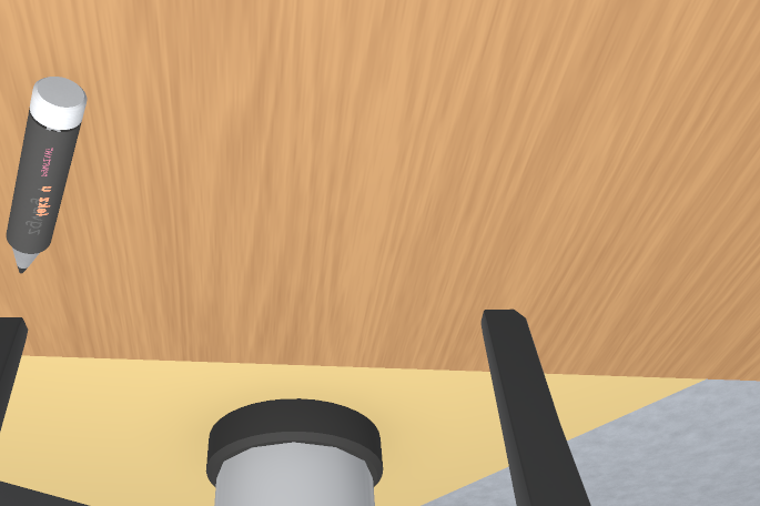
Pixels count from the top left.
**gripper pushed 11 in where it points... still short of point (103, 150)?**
no

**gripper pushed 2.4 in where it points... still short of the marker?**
yes

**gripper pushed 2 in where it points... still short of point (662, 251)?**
yes

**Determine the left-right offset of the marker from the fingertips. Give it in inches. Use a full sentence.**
Seen from the wrist camera, the marker is offset from the fingertips by 2.7 in to the left.

